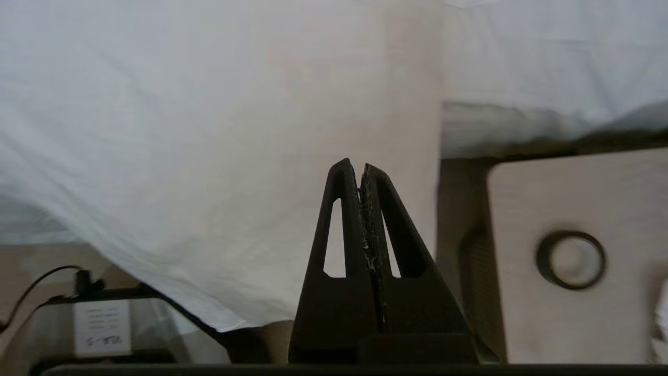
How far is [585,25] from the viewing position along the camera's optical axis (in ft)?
0.957

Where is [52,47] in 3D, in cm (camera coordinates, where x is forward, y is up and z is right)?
(22.9, 10.0, -19.6)

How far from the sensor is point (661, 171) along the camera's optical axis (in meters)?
0.344

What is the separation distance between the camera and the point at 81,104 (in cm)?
23.6

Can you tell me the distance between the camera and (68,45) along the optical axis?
0.748ft

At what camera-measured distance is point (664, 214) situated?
0.340 m

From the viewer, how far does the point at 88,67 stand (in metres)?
0.230

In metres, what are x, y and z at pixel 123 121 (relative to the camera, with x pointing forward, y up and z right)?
(0.239, 0.050, -0.153)

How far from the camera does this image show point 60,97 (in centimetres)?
23.6

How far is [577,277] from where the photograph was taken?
0.331 metres

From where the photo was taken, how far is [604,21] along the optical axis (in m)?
0.290
